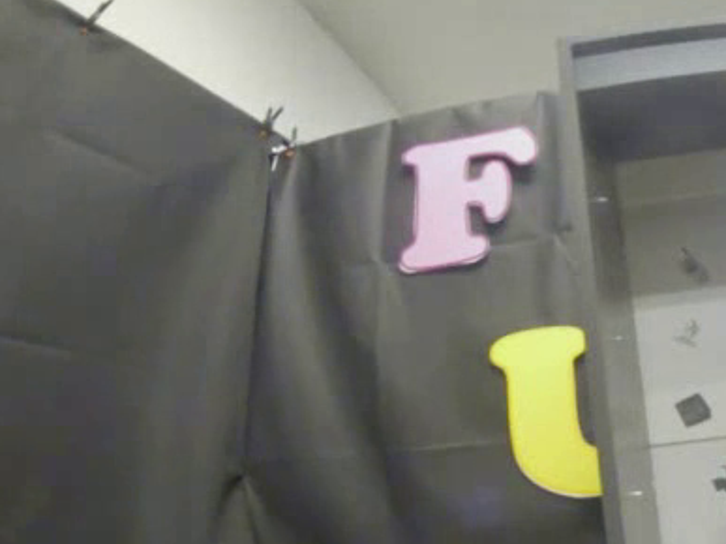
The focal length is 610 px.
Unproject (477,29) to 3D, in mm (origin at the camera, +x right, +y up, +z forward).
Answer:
(420, 1306, 2621)

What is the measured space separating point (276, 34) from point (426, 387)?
1850mm

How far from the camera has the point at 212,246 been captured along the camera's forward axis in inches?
51.71

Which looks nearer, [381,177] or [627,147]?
[627,147]

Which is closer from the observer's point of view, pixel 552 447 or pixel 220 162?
pixel 552 447

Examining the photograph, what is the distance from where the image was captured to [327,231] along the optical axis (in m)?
1.362

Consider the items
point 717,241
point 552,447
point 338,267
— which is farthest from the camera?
point 338,267

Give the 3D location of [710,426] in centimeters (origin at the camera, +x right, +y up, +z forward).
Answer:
(44.8, -23.1, 66.3)

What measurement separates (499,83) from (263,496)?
102.17 inches

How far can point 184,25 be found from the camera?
181.1cm

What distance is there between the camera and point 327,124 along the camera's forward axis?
2.473 m

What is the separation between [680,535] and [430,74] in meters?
2.842

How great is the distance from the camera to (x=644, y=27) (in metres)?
0.628

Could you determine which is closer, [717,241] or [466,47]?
[717,241]

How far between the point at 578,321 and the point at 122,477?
871mm

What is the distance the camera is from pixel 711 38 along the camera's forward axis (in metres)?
0.585

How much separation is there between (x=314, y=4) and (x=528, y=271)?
84.33 inches

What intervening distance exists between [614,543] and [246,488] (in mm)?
881

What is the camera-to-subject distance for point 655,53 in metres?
0.612

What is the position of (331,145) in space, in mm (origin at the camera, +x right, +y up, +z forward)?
(-100, 357, 1509)

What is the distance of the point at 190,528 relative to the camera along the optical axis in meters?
0.993

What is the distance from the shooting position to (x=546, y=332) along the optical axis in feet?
3.299

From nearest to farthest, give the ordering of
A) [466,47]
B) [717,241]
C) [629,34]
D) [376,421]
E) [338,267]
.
[629,34] < [717,241] < [376,421] < [338,267] < [466,47]
